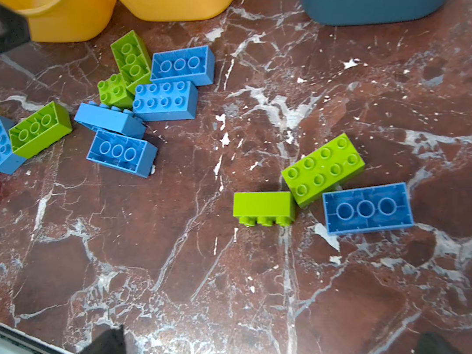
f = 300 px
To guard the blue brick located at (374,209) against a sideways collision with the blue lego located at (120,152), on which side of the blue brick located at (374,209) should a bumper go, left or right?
Left

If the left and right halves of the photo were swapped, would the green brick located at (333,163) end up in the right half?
No

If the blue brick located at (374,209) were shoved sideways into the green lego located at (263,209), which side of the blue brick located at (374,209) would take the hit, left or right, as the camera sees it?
Left

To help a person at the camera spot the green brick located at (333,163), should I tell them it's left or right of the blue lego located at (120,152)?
Right

